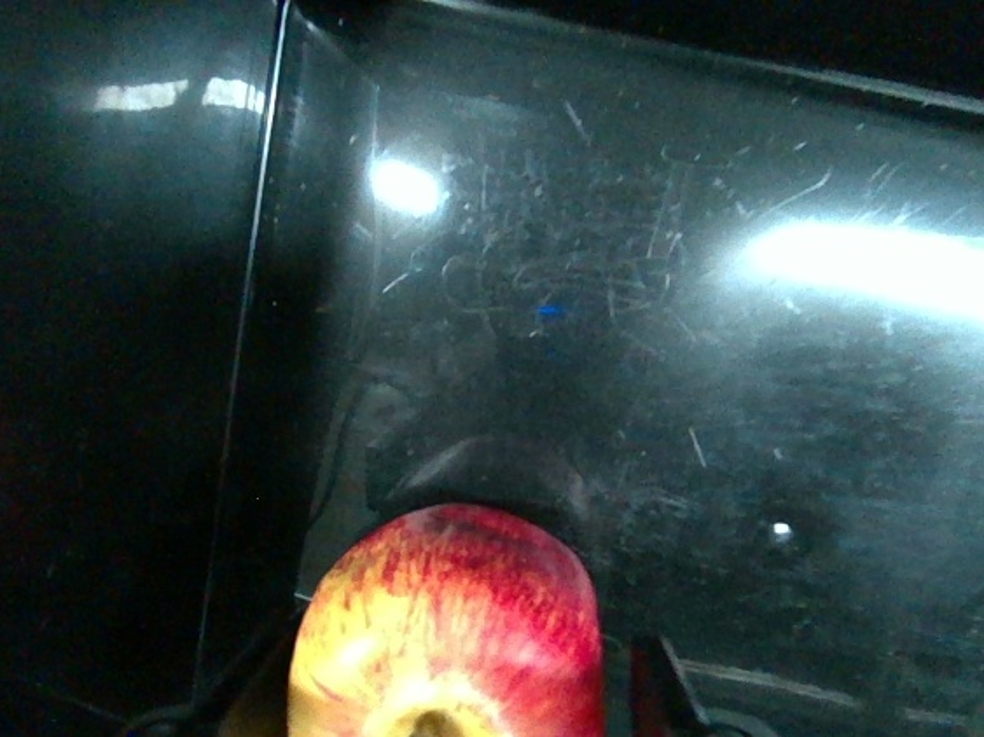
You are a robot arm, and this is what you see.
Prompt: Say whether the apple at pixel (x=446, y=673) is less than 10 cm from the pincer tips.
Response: Yep.

